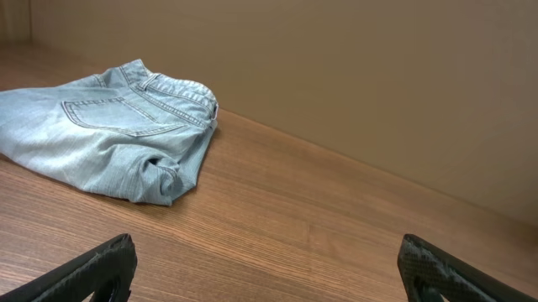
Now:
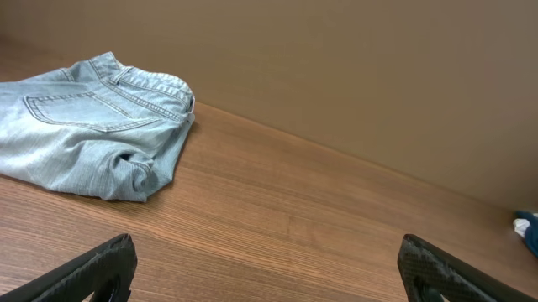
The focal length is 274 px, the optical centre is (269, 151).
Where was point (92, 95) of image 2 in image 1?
[122, 100]
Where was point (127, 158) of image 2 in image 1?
[155, 163]
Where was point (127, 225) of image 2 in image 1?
[153, 227]
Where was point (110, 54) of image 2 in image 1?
[139, 61]
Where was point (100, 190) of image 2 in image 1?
[129, 192]
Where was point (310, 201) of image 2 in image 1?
[330, 211]
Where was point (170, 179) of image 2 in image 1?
[194, 183]
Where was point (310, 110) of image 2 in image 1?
[331, 119]
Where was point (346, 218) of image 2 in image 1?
[367, 229]
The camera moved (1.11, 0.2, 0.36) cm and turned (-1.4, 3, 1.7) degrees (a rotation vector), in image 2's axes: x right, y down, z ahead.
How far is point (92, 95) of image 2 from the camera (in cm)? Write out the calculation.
Same point in image 1: (122, 100)
Lens distortion: small
With the camera's turn undone = (122, 100) rotated by (1.4, -3, -1.7) degrees = (101, 96)
Shift in x = 101 - 92 = 9 px, too small to triangulate
Estimated depth ≈ 41.8 cm
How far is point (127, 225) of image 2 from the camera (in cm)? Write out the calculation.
Same point in image 1: (153, 227)
Lens distortion: small
With the camera's turn undone = (153, 227) rotated by (1.4, -3, -1.7) degrees = (139, 225)
Shift in x = 139 - 127 = 12 px
Pixels from centre = 139 - 269 = -130 px
Depth = (focal length · move right - pixels from centre · move ahead) / shift = (274 · 1.11 - (-130) · 0.36) / 12 = (304.14 - (-46.8)) / 12 = 350.94 / 12 = 29.2 cm
